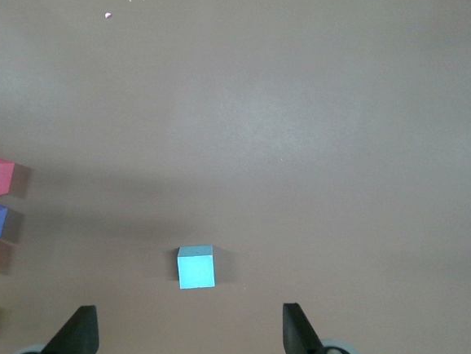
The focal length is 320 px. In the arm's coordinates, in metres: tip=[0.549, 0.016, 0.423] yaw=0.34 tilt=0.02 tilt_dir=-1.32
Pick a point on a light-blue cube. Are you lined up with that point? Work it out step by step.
Light-blue cube: at (195, 258)
Going straight down, the gripper lands at: (204, 194)
Offset right in the image ≈ -0.017 m
Offset up in the image ≈ -0.103 m
Image right, in the arm's axes = (cos(yaw), sin(yaw)) = (cos(0.34), sin(0.34)) = (0.943, 0.333)
Image up, in the arm's axes = (-sin(yaw), cos(yaw)) = (-0.333, 0.943)
Move = offset right × image right + offset up × image up = -0.017 × (0.943, 0.333) + (-0.103) × (-0.333, 0.943) = (0.018, -0.103) m
New position = tip + move = (0.549, 0.016) + (0.018, -0.103) = (0.567, -0.087) m
Length of the move = √(0.018² + (-0.103)²) = 0.105 m
Lined up (within 0.02 m)? 0.105 ≥ 0.02, so no
